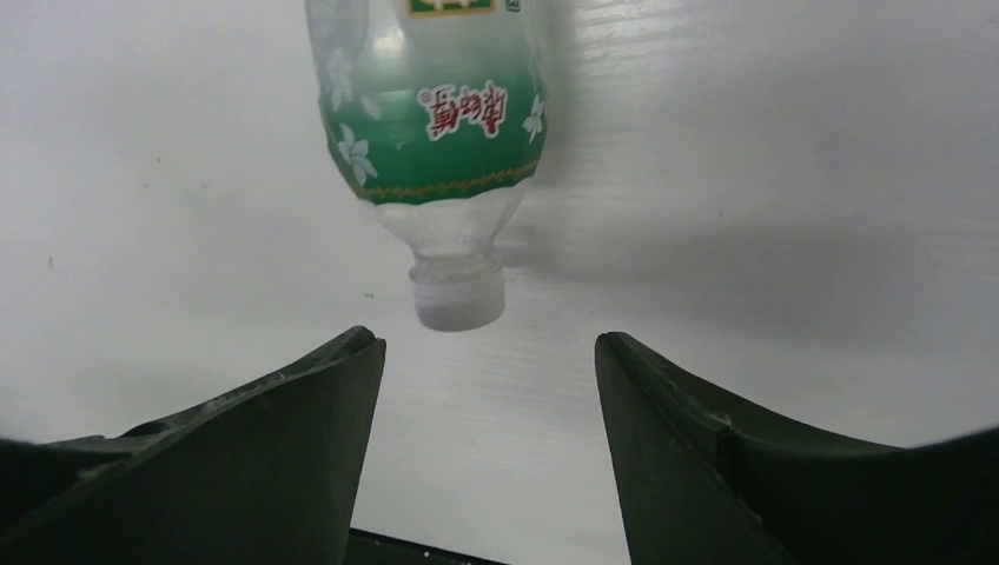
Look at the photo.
**Give me the position of the bottle, taking the gripper's closed fingertip point as the reference, in centimetres along the camera axes (x right, y down, z forward).**
(-1.3, -6.9, -3.1)

